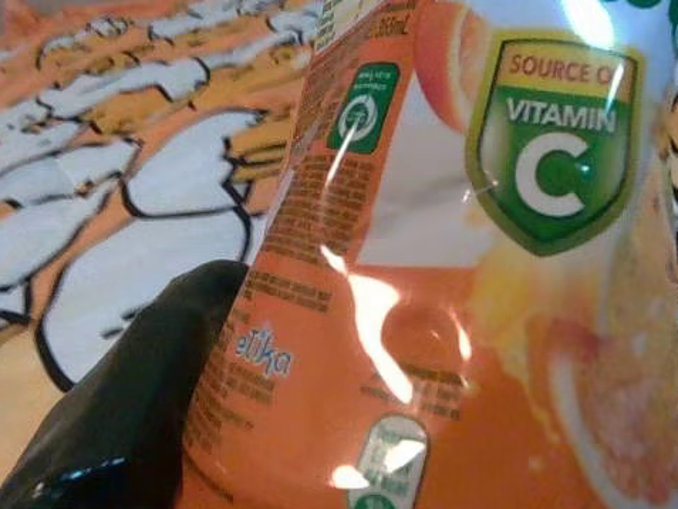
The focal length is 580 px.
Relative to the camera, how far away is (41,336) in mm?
296

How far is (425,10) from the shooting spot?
0.061m

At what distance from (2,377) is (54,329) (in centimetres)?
3.2

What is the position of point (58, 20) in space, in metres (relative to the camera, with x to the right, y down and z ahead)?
(-0.465, -0.389, 0.947)

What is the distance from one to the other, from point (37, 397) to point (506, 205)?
26.4 centimetres

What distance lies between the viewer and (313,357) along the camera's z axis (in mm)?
58

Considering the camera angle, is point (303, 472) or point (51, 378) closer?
point (303, 472)

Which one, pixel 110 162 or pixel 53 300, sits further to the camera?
pixel 110 162

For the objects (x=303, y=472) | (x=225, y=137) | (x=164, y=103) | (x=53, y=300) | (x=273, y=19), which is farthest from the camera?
(x=273, y=19)

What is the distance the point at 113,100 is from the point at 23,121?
93 millimetres

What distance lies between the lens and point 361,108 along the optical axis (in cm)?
6.3

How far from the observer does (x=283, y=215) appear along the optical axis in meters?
0.066

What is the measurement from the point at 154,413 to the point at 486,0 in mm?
55

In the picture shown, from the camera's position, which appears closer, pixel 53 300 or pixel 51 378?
pixel 51 378

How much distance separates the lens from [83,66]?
719mm

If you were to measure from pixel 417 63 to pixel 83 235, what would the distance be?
35.1 centimetres

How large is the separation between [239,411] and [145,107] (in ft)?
1.780

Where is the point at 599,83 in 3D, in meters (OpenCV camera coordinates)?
(0.027, -0.018, 0.058)

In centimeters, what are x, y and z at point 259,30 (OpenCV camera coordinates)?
(-9.8, -27.6, 70.1)

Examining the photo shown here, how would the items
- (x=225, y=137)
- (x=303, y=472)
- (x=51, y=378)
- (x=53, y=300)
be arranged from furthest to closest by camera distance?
(x=225, y=137) → (x=53, y=300) → (x=51, y=378) → (x=303, y=472)

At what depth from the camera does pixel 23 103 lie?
2.108ft

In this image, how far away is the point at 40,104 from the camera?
0.624 metres

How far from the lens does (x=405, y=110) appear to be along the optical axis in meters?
0.061
